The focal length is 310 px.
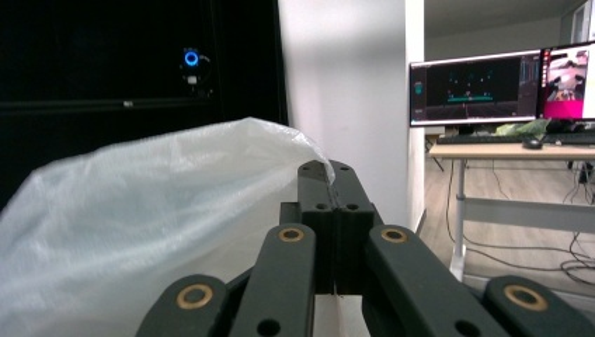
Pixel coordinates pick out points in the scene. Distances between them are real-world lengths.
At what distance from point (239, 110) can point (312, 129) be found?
0.489 meters

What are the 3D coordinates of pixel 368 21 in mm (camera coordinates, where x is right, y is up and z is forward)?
(386, 789, 1638)

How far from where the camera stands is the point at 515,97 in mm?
1516

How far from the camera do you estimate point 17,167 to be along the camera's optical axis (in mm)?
922

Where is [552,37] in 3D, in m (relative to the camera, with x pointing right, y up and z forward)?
(3.704, 1.899, 4.397)

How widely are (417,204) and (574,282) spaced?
87.7 cm

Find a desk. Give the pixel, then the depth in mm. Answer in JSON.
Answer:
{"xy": [512, 149], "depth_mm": 1323}

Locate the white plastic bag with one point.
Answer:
[155, 216]

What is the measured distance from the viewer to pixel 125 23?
1182 millimetres

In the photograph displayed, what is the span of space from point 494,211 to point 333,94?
43.47 inches

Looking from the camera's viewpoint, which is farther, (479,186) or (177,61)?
(479,186)

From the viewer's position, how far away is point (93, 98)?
1086mm

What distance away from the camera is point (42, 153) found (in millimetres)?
968

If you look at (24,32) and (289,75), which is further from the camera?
(289,75)

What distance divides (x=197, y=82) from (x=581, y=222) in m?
2.008

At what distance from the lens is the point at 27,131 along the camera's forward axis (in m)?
0.927

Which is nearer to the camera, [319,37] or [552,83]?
[552,83]

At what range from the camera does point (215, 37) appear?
150.3 centimetres

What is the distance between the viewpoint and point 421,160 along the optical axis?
2.205m
